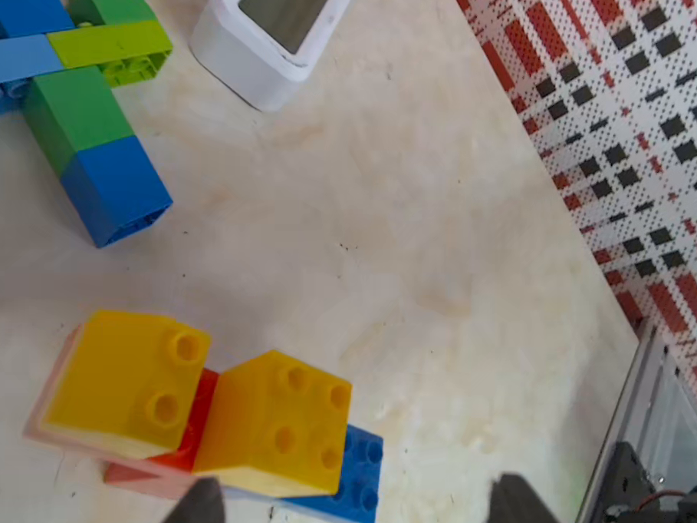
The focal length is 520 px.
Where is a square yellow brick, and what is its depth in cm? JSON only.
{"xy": [279, 408], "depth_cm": 15.1}
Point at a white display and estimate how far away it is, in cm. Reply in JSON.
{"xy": [274, 11], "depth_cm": 34.3}
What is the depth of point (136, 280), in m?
0.272
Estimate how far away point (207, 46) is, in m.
0.335
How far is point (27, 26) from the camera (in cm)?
24.9
